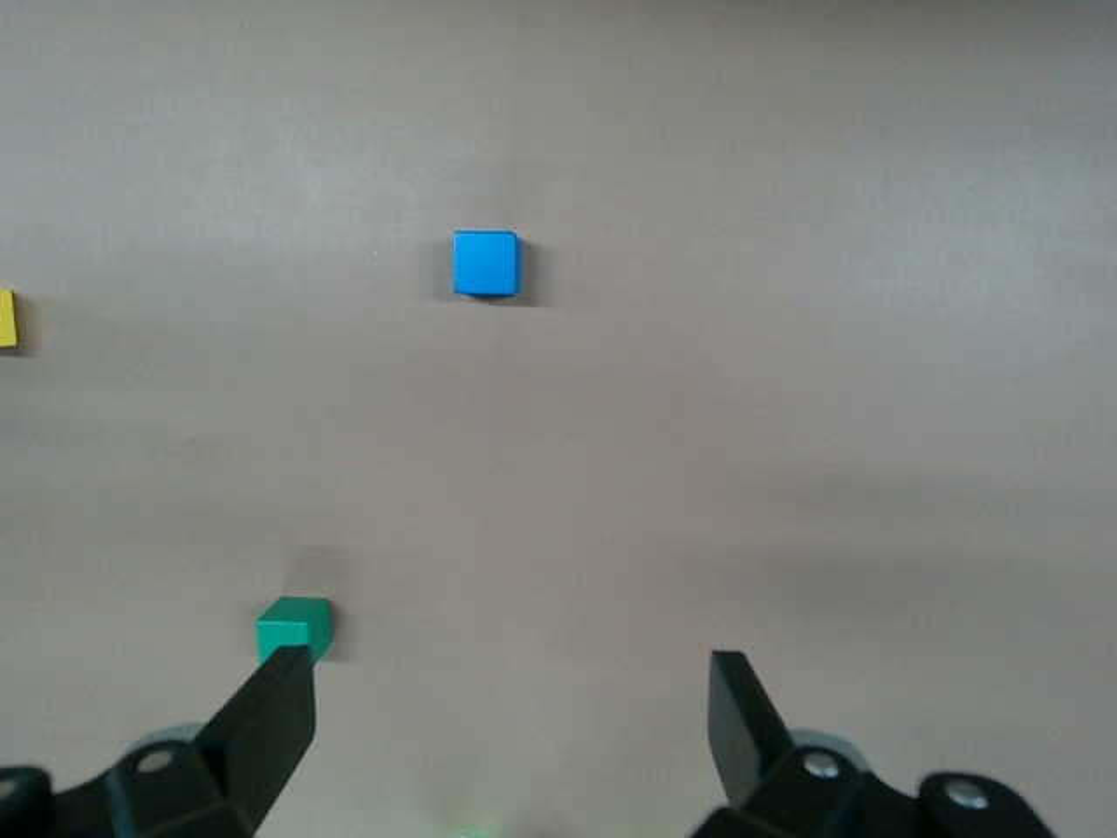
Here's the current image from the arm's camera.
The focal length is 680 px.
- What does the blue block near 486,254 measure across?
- 51 millimetres
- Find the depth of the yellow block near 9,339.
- 605 millimetres
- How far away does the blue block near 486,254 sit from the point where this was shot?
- 533 millimetres
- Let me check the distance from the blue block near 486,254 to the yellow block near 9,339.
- 449 millimetres
